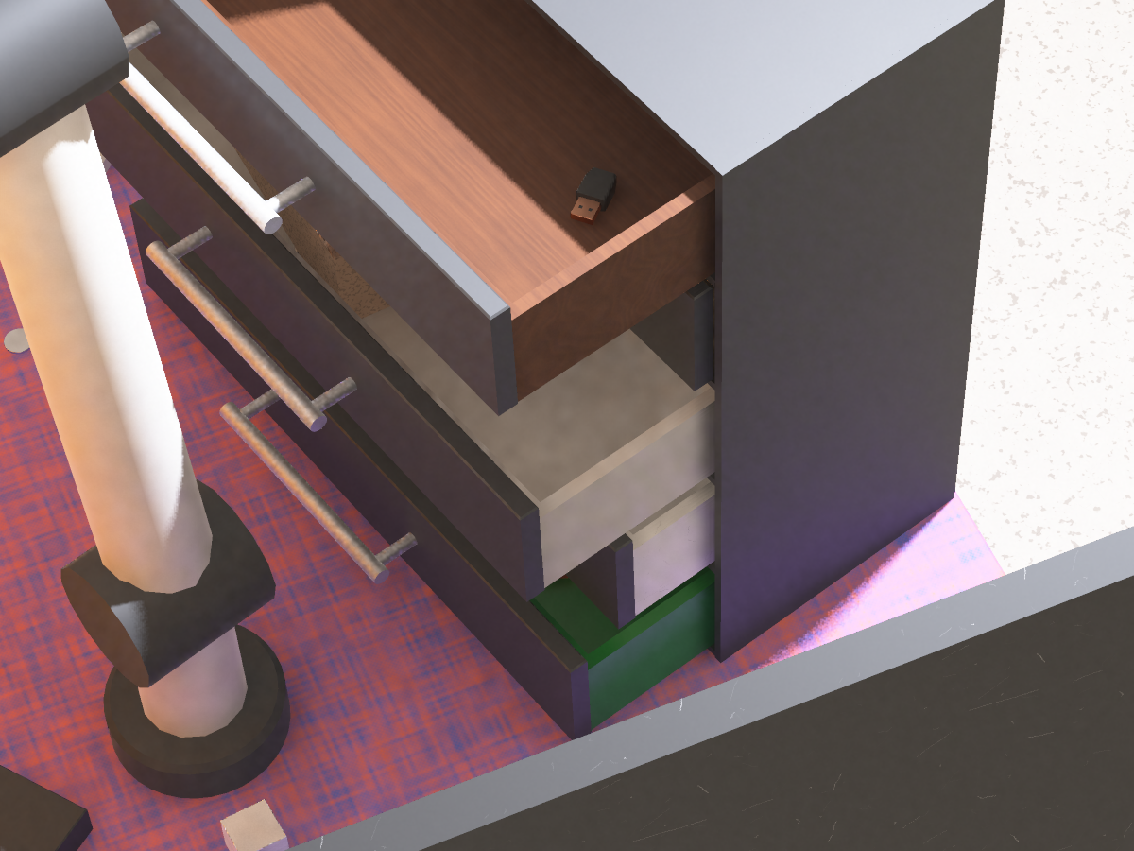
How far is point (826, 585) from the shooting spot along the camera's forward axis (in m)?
2.018

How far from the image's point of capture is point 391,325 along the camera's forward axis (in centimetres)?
191.5

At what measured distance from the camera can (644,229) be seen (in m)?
1.646

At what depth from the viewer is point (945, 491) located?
204.0cm

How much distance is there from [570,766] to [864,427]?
2.227 ft

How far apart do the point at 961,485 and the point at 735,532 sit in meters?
1.221

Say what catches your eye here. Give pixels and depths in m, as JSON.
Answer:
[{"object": "coin", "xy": [16, 341], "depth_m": 2.145}]

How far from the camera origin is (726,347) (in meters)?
1.748

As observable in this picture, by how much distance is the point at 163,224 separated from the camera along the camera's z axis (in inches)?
82.25

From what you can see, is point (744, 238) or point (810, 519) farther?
point (810, 519)

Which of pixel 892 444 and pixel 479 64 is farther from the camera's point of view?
pixel 892 444

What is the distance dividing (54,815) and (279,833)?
0.129m

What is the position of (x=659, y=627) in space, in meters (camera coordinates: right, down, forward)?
(0.052, 0.114, 1.933)

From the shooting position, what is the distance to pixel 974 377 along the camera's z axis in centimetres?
315.6

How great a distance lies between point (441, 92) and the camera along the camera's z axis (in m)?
1.784

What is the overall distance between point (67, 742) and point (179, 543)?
23.2cm

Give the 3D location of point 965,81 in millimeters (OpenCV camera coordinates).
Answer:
(201, -173, 1729)
